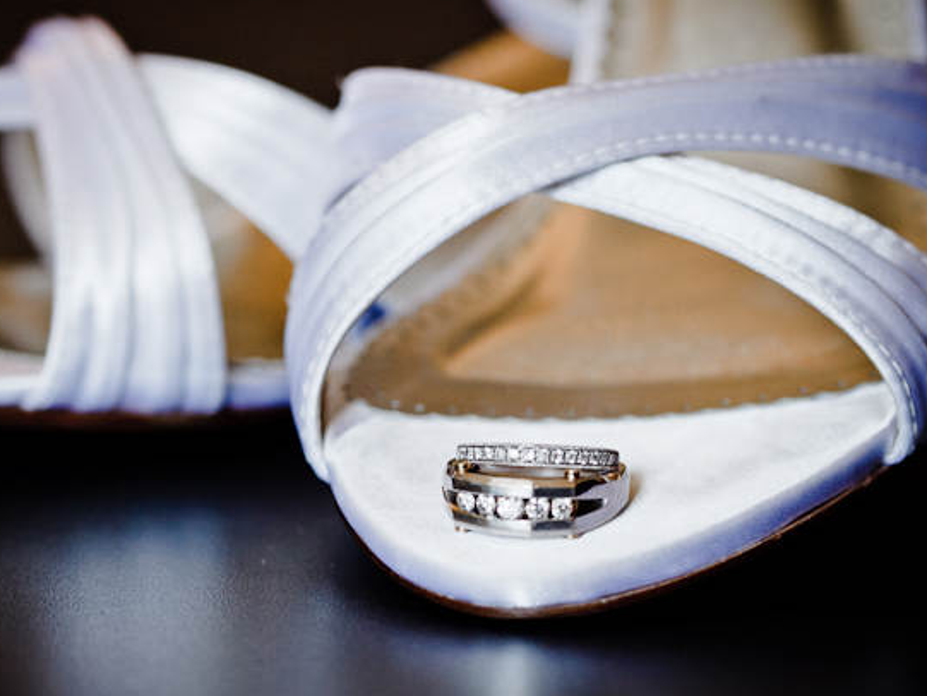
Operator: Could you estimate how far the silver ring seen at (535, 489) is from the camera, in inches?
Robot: Roughly 8.9 inches from the viewpoint.
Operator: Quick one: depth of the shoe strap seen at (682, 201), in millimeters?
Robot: 247 millimeters.
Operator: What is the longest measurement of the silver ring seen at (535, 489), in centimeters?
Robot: Around 2.2 centimeters, longest side.
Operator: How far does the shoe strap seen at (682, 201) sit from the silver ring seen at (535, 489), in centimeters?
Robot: Estimated: 4.6 centimeters.
